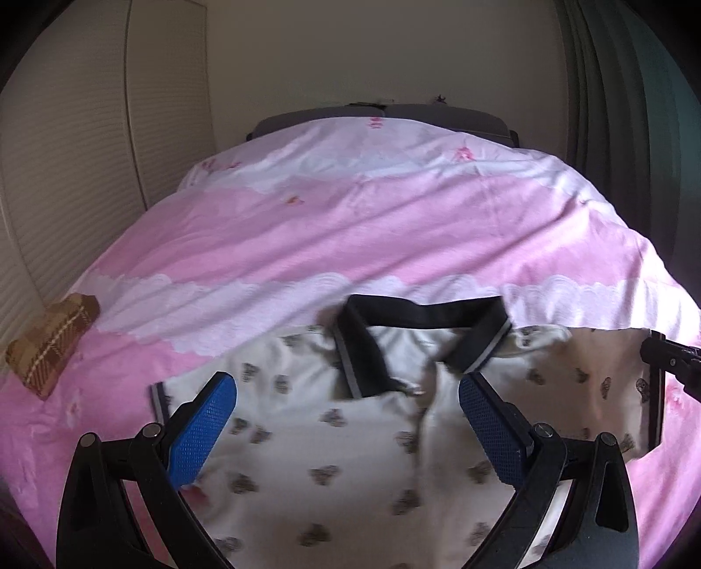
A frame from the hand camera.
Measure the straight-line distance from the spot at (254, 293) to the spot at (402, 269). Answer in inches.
Roughly 7.3 in.
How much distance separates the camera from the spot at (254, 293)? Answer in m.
It's roughly 0.326 m from the lens.
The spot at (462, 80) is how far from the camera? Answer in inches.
The depth is 54.3 in.
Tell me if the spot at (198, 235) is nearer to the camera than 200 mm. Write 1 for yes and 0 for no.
0
